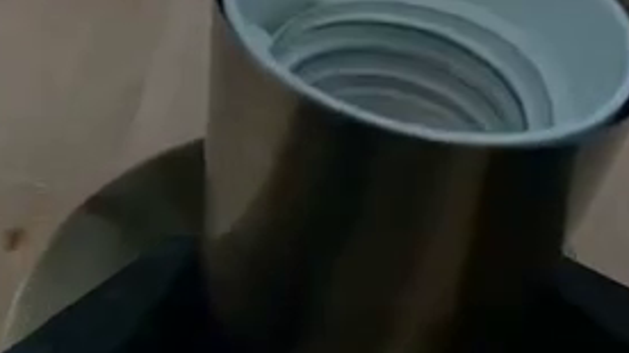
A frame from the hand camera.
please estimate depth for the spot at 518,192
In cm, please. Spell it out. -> seven centimetres
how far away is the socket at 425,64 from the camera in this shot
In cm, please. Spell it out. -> nine centimetres
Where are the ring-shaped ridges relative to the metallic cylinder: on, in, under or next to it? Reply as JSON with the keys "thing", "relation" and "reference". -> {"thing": "ring-shaped ridges", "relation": "in", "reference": "metallic cylinder"}
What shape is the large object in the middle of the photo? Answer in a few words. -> A hollow cylinder
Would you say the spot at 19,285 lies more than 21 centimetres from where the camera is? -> no
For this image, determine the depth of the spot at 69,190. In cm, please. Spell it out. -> fourteen centimetres
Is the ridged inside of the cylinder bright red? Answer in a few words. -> No, it's whitish grey.
